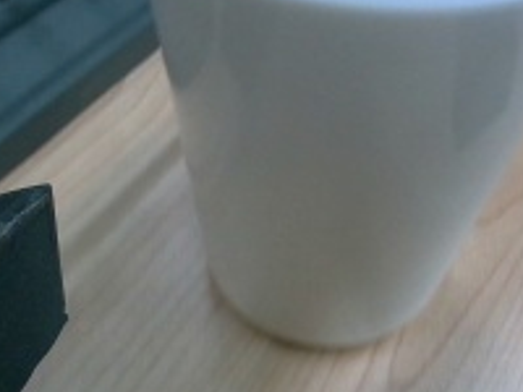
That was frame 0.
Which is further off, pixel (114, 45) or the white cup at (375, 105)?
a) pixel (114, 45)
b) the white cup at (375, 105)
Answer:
a
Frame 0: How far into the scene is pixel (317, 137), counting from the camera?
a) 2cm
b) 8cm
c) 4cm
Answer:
b
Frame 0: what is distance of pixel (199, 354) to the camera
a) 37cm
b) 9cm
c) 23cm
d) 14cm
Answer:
d
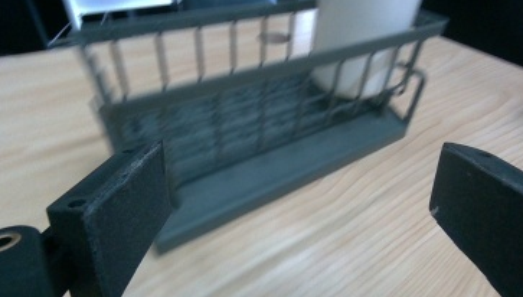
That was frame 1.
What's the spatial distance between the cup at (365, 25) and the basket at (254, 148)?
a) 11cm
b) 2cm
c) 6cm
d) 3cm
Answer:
a
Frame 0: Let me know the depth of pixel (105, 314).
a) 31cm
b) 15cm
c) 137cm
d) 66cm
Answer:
b
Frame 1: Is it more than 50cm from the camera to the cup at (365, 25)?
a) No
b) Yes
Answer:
a
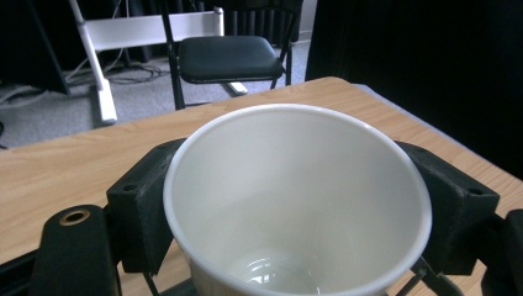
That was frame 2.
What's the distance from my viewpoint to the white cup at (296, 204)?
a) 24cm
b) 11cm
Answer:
b
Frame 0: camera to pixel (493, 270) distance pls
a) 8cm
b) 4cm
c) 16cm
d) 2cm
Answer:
c
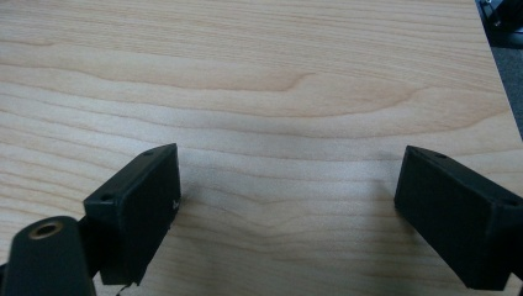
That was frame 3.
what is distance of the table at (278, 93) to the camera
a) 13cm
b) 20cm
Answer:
a
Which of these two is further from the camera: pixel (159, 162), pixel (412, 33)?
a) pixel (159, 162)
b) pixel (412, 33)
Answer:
b
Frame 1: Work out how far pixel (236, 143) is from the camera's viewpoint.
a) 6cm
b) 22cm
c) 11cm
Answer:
b
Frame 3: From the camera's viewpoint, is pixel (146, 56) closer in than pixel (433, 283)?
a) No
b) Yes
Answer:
a
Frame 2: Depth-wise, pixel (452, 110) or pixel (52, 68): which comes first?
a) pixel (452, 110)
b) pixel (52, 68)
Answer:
a
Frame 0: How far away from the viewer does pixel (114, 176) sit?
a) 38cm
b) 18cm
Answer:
b
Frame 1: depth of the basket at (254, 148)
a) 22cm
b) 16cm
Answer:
a
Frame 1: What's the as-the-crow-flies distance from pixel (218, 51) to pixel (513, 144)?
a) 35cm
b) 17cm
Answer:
a
